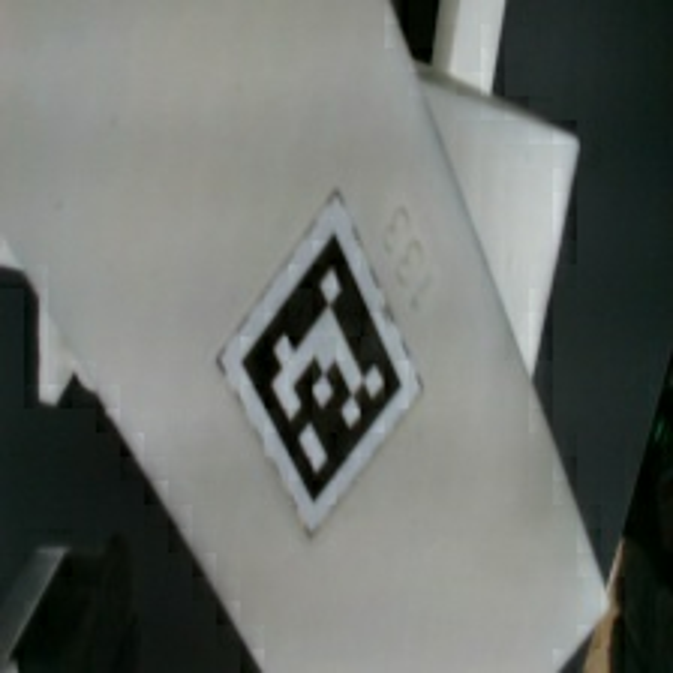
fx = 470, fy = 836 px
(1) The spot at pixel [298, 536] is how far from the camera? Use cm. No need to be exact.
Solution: Roughly 9 cm
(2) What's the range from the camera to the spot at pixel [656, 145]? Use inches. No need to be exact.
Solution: Roughly 10 in
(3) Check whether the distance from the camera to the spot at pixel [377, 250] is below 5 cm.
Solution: No
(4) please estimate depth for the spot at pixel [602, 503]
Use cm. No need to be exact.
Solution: Roughly 30 cm
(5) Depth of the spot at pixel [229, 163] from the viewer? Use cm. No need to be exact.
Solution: Roughly 7 cm
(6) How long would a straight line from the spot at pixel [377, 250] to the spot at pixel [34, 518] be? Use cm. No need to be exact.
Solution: Roughly 26 cm
